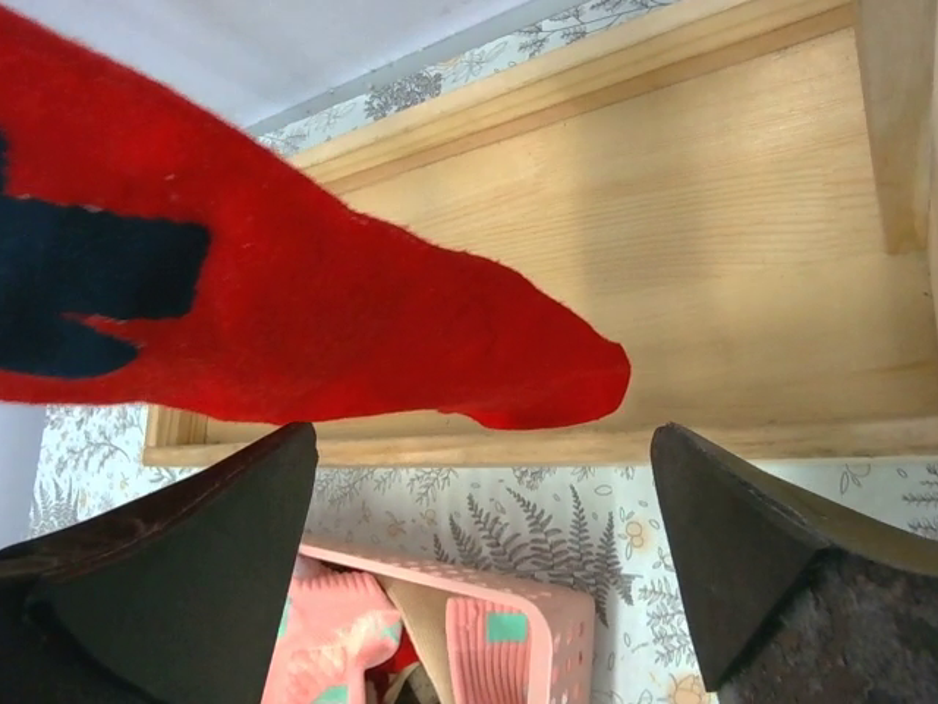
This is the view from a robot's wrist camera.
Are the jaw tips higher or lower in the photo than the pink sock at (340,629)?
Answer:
higher
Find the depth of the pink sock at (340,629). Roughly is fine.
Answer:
about 387 mm
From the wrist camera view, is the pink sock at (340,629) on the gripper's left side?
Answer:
yep
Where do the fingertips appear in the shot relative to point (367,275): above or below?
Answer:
below
